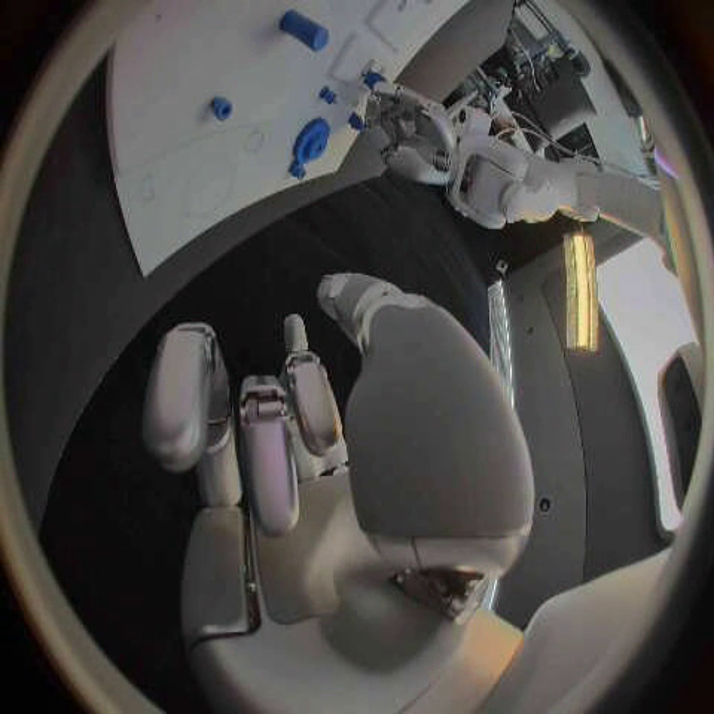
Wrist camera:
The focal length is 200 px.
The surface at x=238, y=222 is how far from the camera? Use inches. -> I'd estimate 9.9 inches.
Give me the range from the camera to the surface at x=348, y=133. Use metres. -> It's roughly 0.273 metres from the lens.
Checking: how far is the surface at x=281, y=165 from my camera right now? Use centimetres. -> About 22.1 centimetres.
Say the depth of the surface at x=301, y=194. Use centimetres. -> About 34.9 centimetres.
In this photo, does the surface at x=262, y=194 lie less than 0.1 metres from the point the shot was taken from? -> no
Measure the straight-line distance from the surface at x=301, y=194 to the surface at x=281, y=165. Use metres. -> It comes to 0.138 metres.
